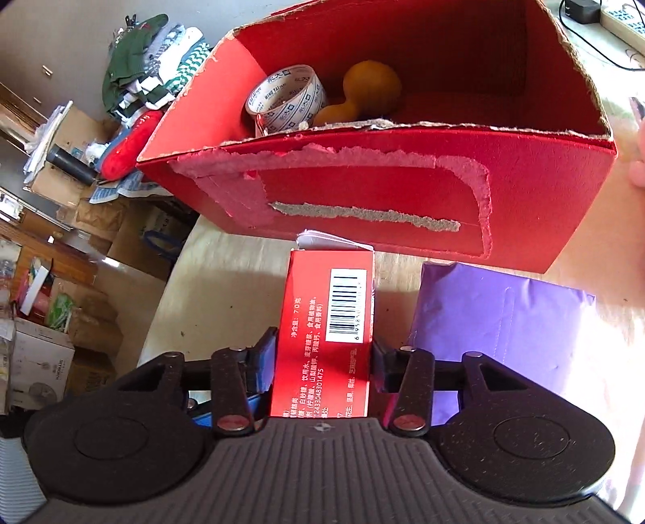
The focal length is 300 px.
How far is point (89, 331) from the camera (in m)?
1.358
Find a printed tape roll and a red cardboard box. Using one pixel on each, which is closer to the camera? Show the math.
Printed tape roll: at (274, 95), depth ≈ 30.6 cm
Red cardboard box: at (321, 379), depth ≈ 11.3 cm
Compare the depths: 11.3 < 30.6
Closer to the camera: red cardboard box
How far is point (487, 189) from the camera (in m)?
0.111
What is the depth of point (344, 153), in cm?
12.0
